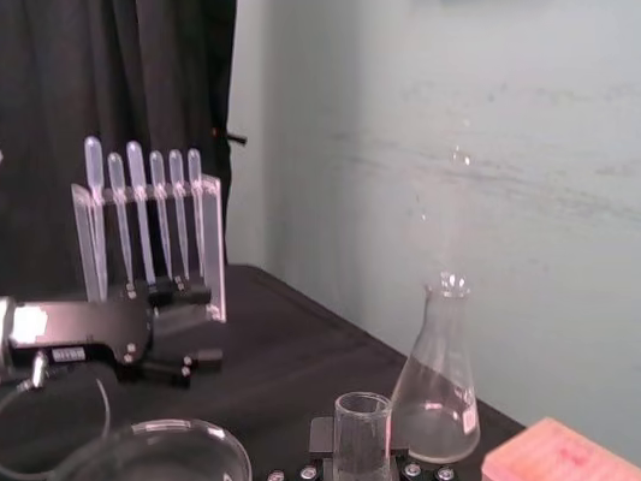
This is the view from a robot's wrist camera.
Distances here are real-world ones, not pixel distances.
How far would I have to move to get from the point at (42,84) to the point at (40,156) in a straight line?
About 6.3 in

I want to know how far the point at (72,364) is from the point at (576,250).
About 25.1 in

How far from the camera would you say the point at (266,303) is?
About 28.7 in

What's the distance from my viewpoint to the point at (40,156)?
About 43.5 in

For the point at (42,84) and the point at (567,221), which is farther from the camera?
The point at (42,84)

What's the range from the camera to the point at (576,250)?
About 26.1 in

